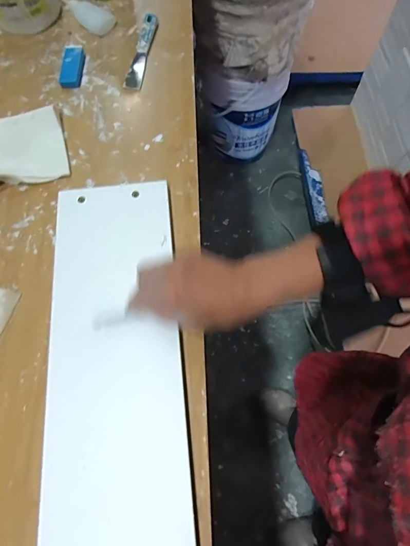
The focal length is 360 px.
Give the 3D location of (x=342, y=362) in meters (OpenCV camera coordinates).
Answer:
(0.194, 0.126, 0.503)

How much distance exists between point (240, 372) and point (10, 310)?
0.82m

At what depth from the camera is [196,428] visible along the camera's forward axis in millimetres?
336

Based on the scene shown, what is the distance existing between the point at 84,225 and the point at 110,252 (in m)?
0.05

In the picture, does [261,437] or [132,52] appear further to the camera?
[261,437]

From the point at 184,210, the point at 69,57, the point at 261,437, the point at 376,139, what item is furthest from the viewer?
the point at 376,139

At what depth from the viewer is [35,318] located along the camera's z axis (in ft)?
1.26

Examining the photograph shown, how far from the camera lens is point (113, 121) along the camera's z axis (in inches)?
18.88

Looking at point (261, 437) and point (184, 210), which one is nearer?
point (184, 210)

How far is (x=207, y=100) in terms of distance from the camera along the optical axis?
3.691 feet

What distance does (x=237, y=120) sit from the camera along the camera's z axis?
3.747 feet

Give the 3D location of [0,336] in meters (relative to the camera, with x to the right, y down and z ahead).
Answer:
(-0.215, 0.067, 0.375)

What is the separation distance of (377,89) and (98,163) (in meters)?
1.01

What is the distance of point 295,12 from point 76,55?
63.2cm

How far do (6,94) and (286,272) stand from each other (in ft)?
1.54

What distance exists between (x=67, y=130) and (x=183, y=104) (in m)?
0.16

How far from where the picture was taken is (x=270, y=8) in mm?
841

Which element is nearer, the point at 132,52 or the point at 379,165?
the point at 132,52

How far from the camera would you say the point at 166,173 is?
1.472 feet

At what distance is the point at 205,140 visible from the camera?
1.28 meters

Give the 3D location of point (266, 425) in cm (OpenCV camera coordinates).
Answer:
(18.1, 44.9, 105.3)

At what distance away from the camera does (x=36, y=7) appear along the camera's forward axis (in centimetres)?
51.9

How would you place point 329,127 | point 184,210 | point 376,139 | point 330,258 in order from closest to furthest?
point 330,258 → point 184,210 → point 376,139 → point 329,127
